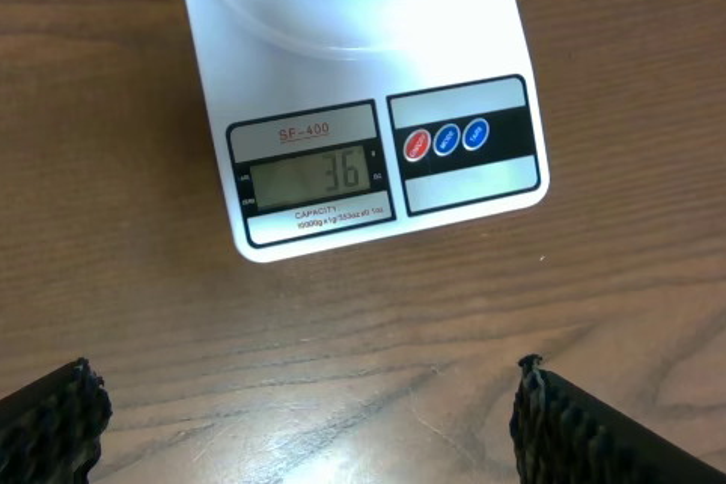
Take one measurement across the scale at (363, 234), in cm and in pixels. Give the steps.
Real size ≈ 15.2 cm
Edge pixels: (208, 111), (528, 47)
Apparent size = √((528 - 208)² + (111 - 47)²) = 326 px
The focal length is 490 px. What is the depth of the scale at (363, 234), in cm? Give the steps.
Depth = focal length × real size / apparent size = 490 × 15.2 / 326 = 22.8 cm
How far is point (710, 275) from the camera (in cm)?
25.3
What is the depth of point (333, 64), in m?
0.216
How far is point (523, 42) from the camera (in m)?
0.229
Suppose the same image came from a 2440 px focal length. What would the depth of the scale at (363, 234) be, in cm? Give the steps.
Depth = focal length × real size / apparent size = 2440 × 15.2 / 326 = 113.8 cm
